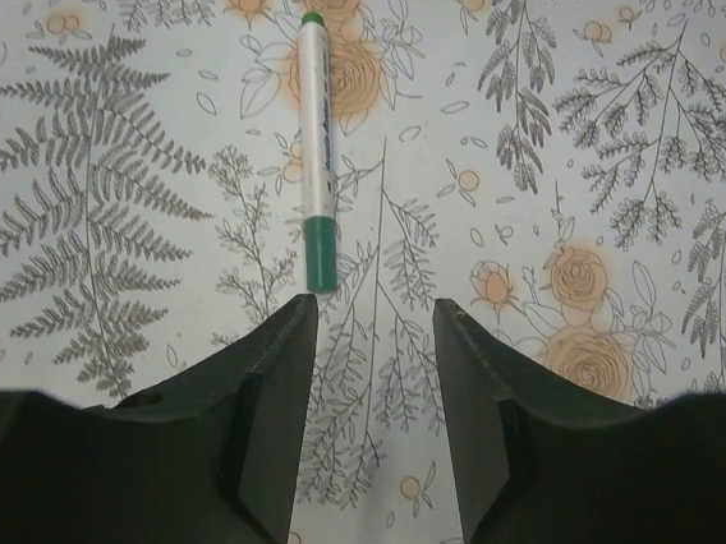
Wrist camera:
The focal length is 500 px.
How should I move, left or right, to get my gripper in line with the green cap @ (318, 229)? left
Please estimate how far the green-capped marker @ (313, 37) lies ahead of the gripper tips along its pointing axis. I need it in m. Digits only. 0.127
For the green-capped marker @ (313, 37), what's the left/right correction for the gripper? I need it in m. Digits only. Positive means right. -0.028
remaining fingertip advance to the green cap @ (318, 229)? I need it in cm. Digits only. 5.6
